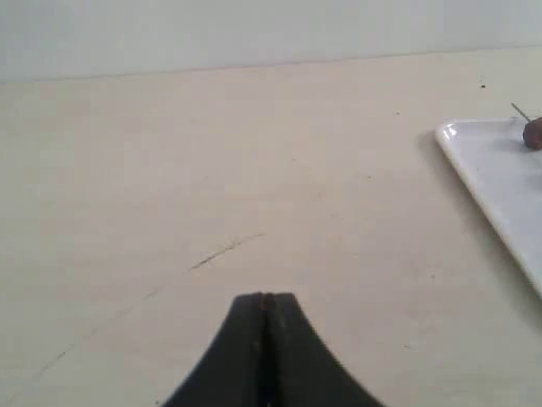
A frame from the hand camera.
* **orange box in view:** Nope.
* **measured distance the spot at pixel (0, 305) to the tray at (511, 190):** 39.1 cm.
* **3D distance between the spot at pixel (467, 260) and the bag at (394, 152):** Not in view.
